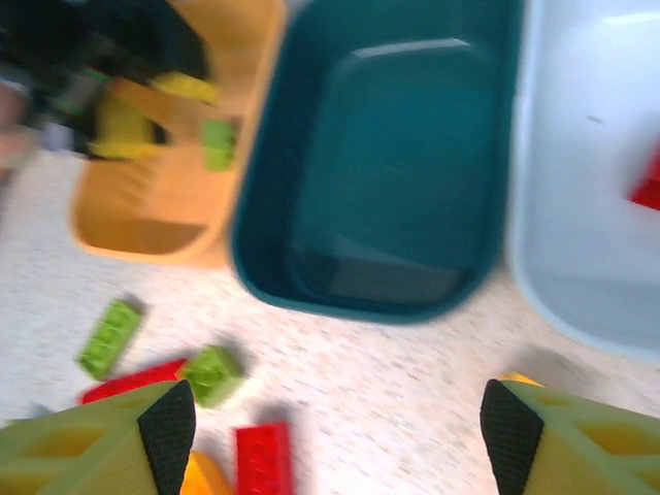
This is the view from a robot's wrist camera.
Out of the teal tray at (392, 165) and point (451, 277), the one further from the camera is the teal tray at (392, 165).
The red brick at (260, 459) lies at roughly 253 millimeters from the camera.
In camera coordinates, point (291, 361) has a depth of 289 millimeters.
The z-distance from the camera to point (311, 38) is 321 millimeters.
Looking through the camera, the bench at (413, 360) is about 259 millimeters away.
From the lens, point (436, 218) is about 279 millimeters away.
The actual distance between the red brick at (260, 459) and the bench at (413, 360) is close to 115 millimeters.
